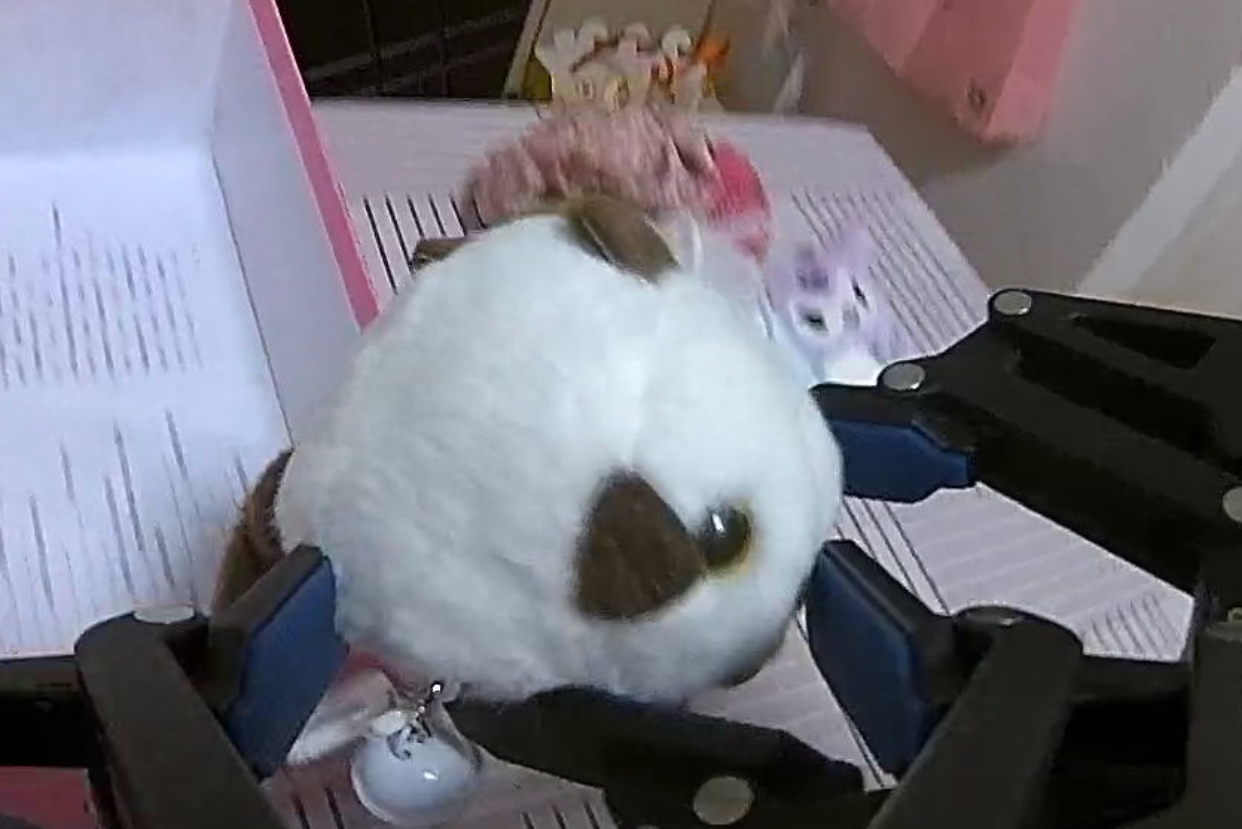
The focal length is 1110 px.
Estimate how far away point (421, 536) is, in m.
0.134
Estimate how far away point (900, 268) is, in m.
0.560
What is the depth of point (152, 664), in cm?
8.8
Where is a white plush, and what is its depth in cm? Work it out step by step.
Pixel: (530, 374)
Edge pixels: (355, 355), (786, 628)
Span in pixels = sqrt((786 - 355)**2 + (628 - 355)**2) = 510 px
Actual span ~ 6.6 cm
Distance from the camera = focal length * actual span / span in pixels = 1110 * 6.6 / 510 = 14.4 cm
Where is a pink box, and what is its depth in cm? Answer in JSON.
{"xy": [2, 261], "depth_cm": 37.7}
